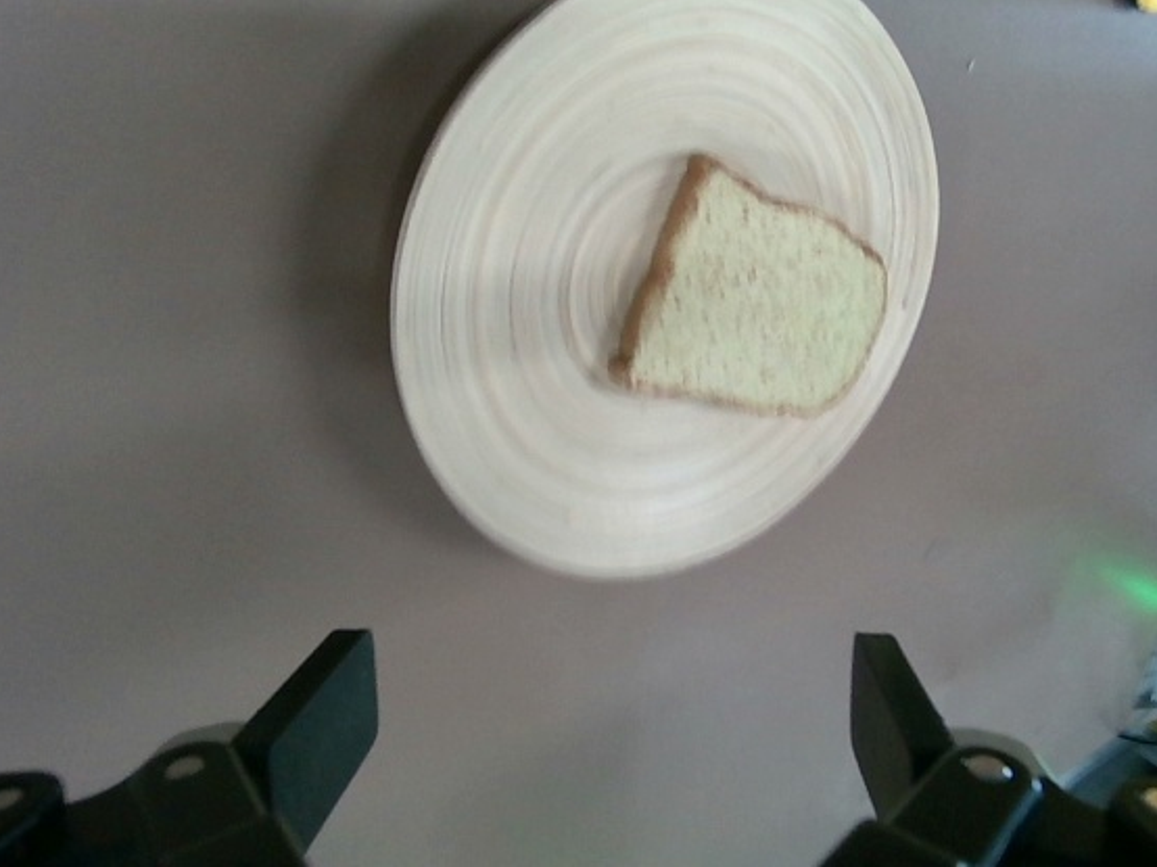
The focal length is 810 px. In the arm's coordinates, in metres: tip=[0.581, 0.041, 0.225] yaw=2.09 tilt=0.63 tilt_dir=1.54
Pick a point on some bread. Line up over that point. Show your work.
Bread: at (757, 308)
Spot straight below the gripper: (347, 342)
Error right in the image ≈ 0.194 m
Error up in the image ≈ -0.012 m (measured parallel to the ground, though from here the point appears above the landing spot)
Image right, in the arm's axes = (cos(yaw), sin(yaw)) = (cos(2.09), sin(2.09)) = (-0.496, 0.868)
Image up, in the arm's axes = (-sin(yaw), cos(yaw)) = (-0.868, -0.496)
Move = error right × image right + error up × image up = 0.194 × (-0.496, 0.868) + (-0.012) × (-0.868, -0.496) = (-0.086, 0.174) m
New position = tip + move = (0.581, 0.041) + (-0.086, 0.174) = (0.495, 0.215) m
Distance to move = √((-0.086)² + 0.174²) = 0.194 m
Already lined up (within 0.02 m)? 0.194 ≥ 0.02, so no
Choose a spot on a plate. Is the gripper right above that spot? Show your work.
Plate: at (734, 53)
Spot straight below the gripper: (347, 342)
Error right in the image ≈ 0.179 m
Error up in the image ≈ 0.112 m
Image right, in the arm's axes = (cos(yaw), sin(yaw)) = (cos(2.09), sin(2.09)) = (-0.496, 0.868)
Image up, in the arm's axes = (-sin(yaw), cos(yaw)) = (-0.868, -0.496)
Move = error right × image right + error up × image up = 0.179 × (-0.496, 0.868) + 0.112 × (-0.868, -0.496) = (-0.186, 0.100) m
New position = tip + move = (0.581, 0.041) + (-0.186, 0.100) = (0.395, 0.141) m
Distance to move = √((-0.186)² + 0.100²) = 0.211 m
Lined up (within 0.02 m)? 0.211 ≥ 0.02, so no
